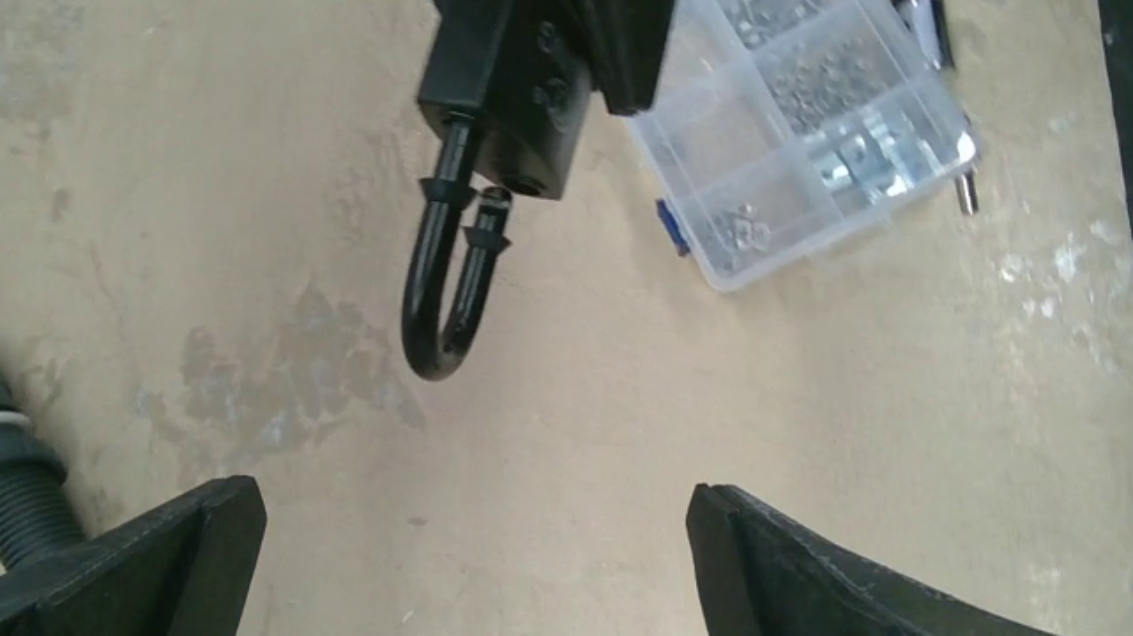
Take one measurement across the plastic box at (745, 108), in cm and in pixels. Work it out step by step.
Physical size ≈ 13.4 cm
Opposite edges: (648, 156), (905, 30)
Size in the image = √((905 − 648)² + (156 − 30)²) = 286 px
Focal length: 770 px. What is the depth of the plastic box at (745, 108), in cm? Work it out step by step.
Distance from the camera = focal length × physical size ÷ size in the image = 770 × 13.4 ÷ 286 = 36.1 cm
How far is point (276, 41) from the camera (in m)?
0.499
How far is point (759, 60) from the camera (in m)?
0.377
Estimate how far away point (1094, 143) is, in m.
0.371
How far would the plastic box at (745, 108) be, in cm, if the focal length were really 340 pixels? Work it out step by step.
Distance from the camera = focal length × physical size ÷ size in the image = 340 × 13.4 ÷ 286 = 15.9 cm
